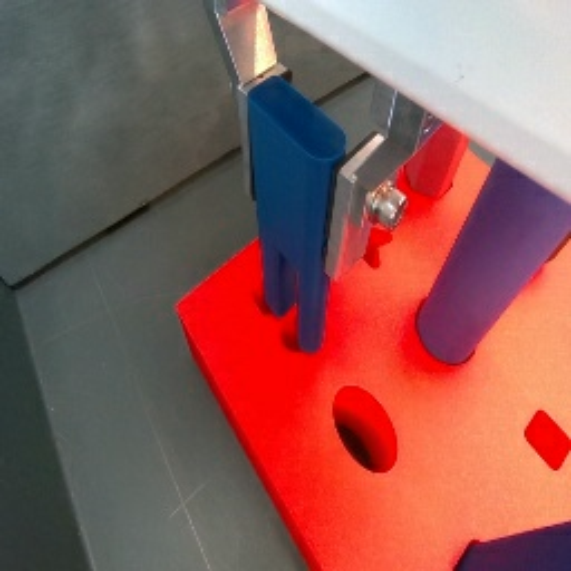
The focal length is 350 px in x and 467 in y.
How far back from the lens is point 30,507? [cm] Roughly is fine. 18 cm
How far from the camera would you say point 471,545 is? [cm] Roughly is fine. 16 cm
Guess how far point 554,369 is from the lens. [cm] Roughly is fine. 19 cm
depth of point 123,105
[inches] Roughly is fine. 11 in
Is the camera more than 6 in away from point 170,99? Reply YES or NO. YES
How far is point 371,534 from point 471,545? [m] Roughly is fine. 0.04 m
